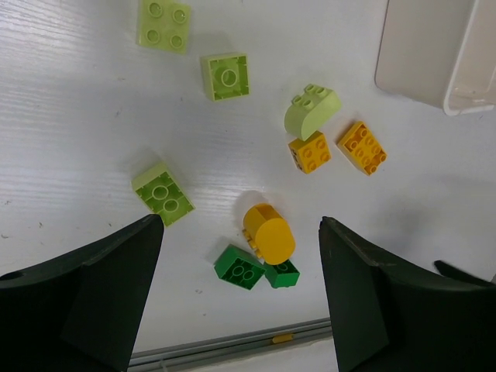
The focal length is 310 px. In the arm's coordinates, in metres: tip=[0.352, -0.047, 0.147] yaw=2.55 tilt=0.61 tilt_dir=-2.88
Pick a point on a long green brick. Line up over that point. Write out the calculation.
Long green brick: at (164, 18)
Going straight down, the gripper lands at: (176, 146)
Offset right in the picture ≈ -0.004 m
Offset up in the picture ≈ 0.096 m
Picture right, in the arm's axes = (cos(yaw), sin(yaw)) = (cos(2.55), sin(2.55)) = (-0.830, 0.558)
Picture up, in the arm's axes = (-sin(yaw), cos(yaw)) = (-0.558, -0.830)
Move = offset right × picture right + offset up × picture up = -0.004 × (-0.830, 0.558) + 0.096 × (-0.558, -0.830) = (-0.050, -0.082) m
Goal = tip + move = (0.352, -0.047) + (-0.050, -0.082) = (0.302, -0.129) m
Length of the move = √((-0.050)² + (-0.082)²) = 0.096 m
Lined up before moving (within 0.02 m)? 0.096 ≥ 0.02, so no
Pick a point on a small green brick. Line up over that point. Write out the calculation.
Small green brick: at (236, 266)
Going straight down, the gripper lands at: (176, 146)
Offset right in the picture ≈ 0.047 m
Offset up in the picture ≈ -0.132 m
Picture right, in the arm's axes = (cos(yaw), sin(yaw)) = (cos(2.55), sin(2.55)) = (-0.830, 0.558)
Picture up, in the arm's axes = (-sin(yaw), cos(yaw)) = (-0.558, -0.830)
Move = offset right × picture right + offset up × picture up = 0.047 × (-0.830, 0.558) + (-0.132) × (-0.558, -0.830) = (0.035, 0.136) m
Goal = tip + move = (0.352, -0.047) + (0.035, 0.136) = (0.387, 0.089) m
Length of the move = √(0.035² + 0.136²) = 0.140 m
Lined up before moving (within 0.02 m)? 0.140 ≥ 0.02, so no
